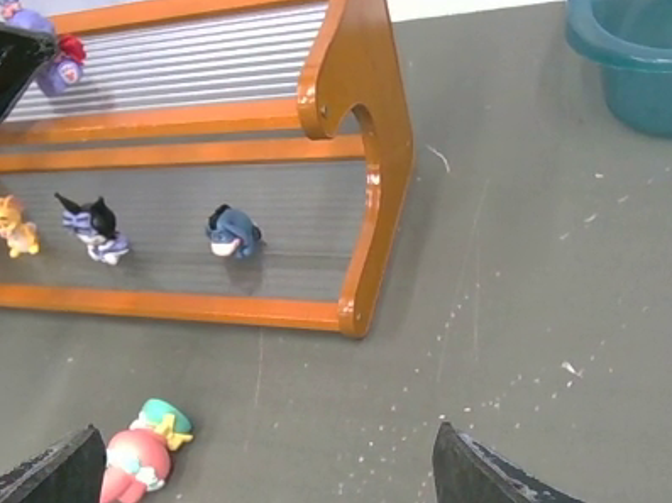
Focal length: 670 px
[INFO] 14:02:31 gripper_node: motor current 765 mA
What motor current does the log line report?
The log line reports a motor current of 765 mA.
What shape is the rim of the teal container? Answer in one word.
Round
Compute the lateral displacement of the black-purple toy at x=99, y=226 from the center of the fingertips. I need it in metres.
left: 0.14
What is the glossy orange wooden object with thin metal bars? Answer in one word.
Rack
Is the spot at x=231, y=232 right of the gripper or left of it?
left
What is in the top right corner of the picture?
It is a teal plastic tub.
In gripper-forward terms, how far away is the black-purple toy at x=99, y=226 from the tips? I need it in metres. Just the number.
0.34
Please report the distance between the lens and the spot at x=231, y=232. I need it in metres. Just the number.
0.49
